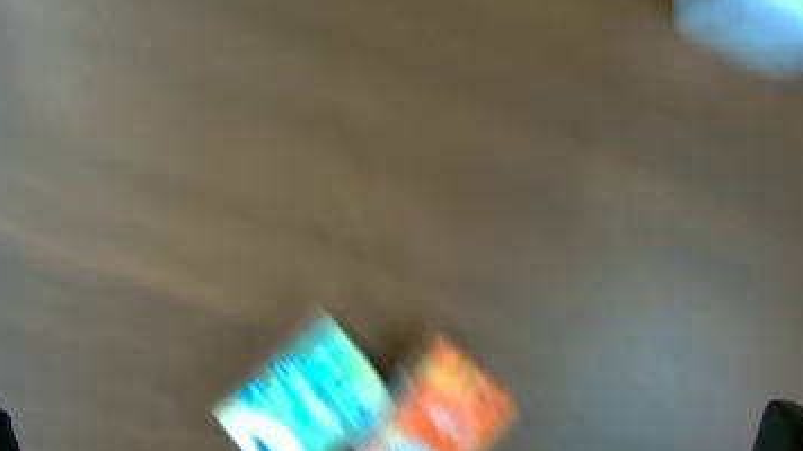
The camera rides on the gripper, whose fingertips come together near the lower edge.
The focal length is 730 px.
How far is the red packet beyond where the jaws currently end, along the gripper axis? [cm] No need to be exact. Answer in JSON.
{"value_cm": 21}

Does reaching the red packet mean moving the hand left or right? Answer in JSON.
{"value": "right"}

